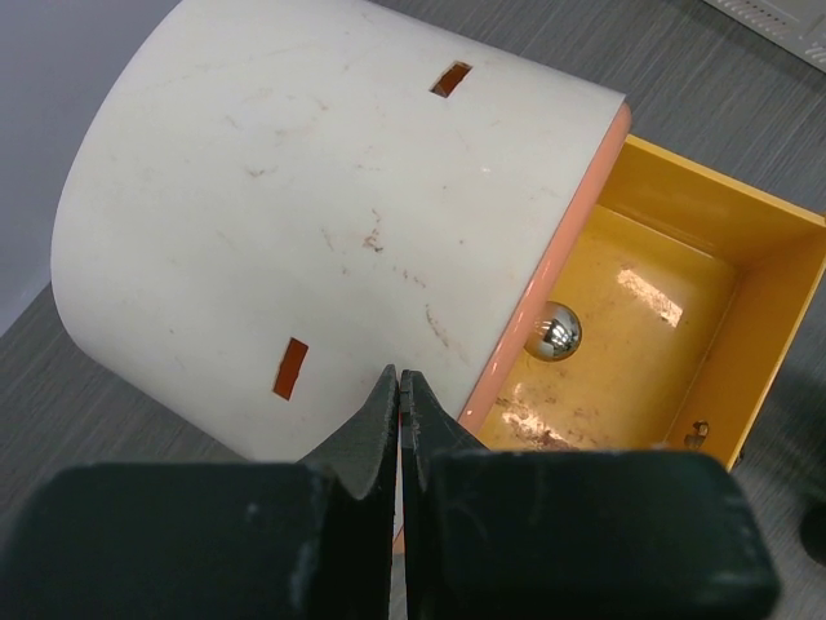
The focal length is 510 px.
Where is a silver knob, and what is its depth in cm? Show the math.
Position in the image: (558, 330)
Edge pixels: (544, 360), (569, 309)
Size in pixels = sqrt((569 - 544)**2 + (360 - 309)**2) = 57 px
True size ~ 2.1 cm
Depth = focal length * true size / size in pixels = 510 * 2.1 / 57 = 18.8 cm
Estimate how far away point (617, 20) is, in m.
0.428
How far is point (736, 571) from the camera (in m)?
0.030
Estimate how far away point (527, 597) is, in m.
0.029
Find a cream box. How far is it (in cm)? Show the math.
Position in the image: (323, 194)
Edge pixels: (97, 114), (533, 323)
Size in pixels = sqrt((533 - 97)**2 + (323 - 114)**2) = 484 px
True size ~ 14.9 cm
Depth = focal length * true size / size in pixels = 510 * 14.9 / 484 = 15.7 cm
